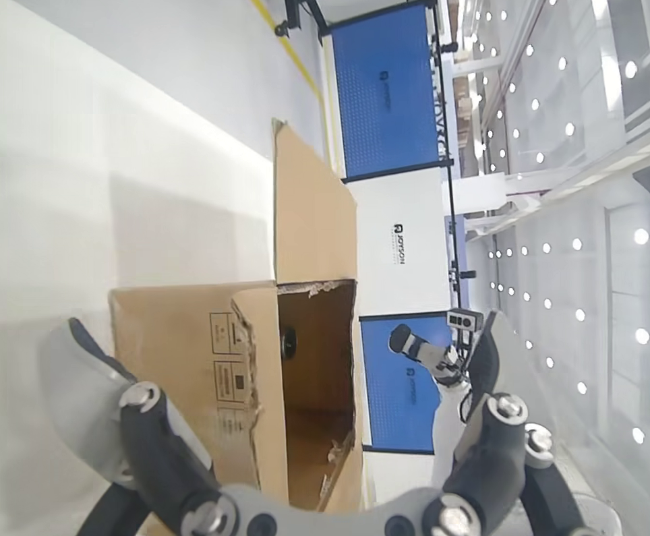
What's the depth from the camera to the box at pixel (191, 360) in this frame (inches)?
9.9 inches
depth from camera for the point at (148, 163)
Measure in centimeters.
34.4 centimeters
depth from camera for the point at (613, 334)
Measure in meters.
4.562 meters
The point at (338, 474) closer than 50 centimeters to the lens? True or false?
True
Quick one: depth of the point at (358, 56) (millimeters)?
3288 millimeters
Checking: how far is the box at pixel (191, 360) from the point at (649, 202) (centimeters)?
576.7 centimeters
